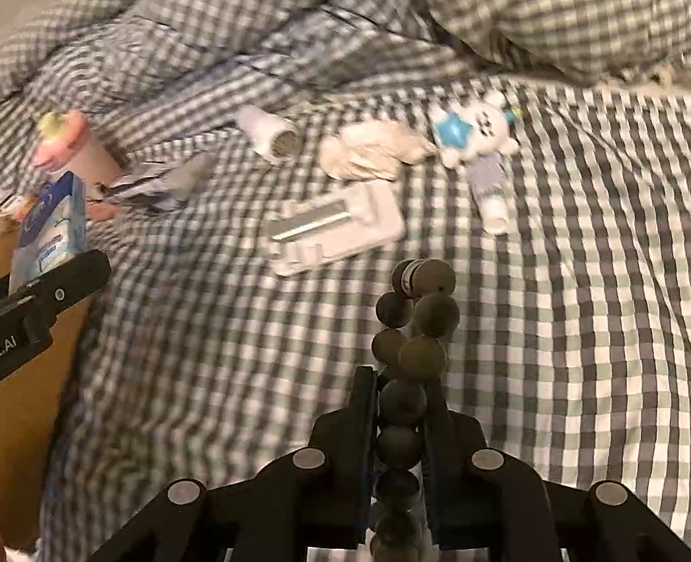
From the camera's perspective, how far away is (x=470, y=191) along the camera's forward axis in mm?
308

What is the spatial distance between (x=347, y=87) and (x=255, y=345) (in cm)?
30.3

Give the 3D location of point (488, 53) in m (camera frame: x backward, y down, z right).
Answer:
(-0.335, -0.224, 0.134)

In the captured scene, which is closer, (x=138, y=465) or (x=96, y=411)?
(x=138, y=465)

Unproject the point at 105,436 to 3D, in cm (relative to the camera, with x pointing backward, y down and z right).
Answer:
(-29.2, 13.3, -21.3)

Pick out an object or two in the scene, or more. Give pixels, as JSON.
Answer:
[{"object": "box", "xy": [43, 409]}, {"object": "dark bead bracelet", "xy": [417, 354]}]

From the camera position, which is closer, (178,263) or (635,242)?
(635,242)

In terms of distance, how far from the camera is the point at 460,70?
1.194 feet

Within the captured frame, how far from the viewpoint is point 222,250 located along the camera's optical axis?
359mm

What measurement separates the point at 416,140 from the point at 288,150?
0.142 metres

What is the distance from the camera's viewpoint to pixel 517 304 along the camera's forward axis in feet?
0.808

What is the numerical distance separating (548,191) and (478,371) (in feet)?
0.491

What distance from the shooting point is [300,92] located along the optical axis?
1.448 ft

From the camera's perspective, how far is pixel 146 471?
26.4 centimetres

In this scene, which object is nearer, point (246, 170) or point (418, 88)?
point (418, 88)

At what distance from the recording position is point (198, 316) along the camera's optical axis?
32.7 centimetres

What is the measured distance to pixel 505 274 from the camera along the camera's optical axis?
0.259 meters

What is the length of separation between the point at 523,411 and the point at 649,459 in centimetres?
8.2
